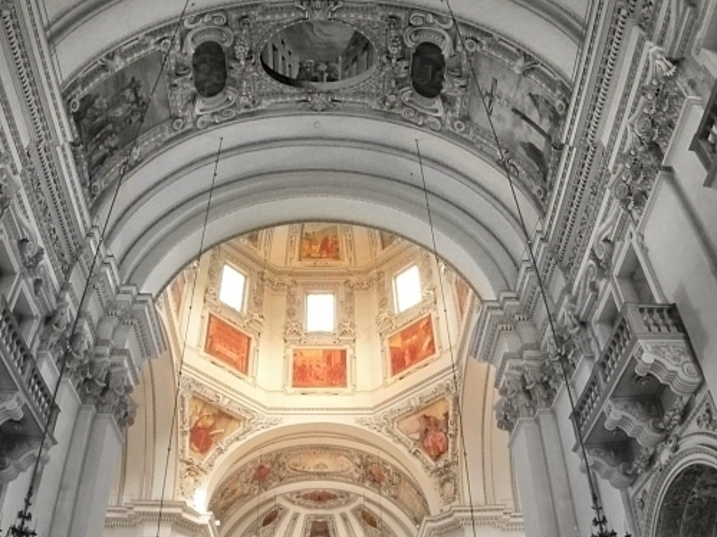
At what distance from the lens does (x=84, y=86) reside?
13.2 m

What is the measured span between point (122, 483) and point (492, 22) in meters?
15.8

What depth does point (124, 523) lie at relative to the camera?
22.7 m

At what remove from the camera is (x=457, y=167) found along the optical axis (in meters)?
16.5

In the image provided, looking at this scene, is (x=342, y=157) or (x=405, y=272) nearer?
(x=342, y=157)

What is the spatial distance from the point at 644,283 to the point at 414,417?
14.6 m

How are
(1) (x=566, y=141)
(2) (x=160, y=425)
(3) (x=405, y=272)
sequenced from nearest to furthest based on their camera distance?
1. (1) (x=566, y=141)
2. (2) (x=160, y=425)
3. (3) (x=405, y=272)

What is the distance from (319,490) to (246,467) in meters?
3.66

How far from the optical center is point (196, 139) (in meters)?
16.0

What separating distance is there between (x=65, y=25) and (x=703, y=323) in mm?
8978

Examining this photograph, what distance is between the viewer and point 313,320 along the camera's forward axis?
27.9 m

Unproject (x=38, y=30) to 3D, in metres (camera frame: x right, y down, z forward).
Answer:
(-4.14, -3.02, 11.68)

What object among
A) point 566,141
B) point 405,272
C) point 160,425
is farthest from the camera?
point 405,272

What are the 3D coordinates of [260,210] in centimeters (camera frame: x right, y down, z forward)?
(-195, -109, 1772)

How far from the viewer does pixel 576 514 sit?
13.5 meters

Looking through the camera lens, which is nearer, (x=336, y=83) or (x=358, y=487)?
(x=336, y=83)

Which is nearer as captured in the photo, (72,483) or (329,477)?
(72,483)

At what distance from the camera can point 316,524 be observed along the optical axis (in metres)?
31.0

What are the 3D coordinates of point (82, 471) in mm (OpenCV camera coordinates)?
(-4407, 3251, 13861)

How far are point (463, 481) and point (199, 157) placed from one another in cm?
1273

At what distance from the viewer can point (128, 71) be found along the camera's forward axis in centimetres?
1401

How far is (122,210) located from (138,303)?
64.0 inches

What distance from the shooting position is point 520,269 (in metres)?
15.6
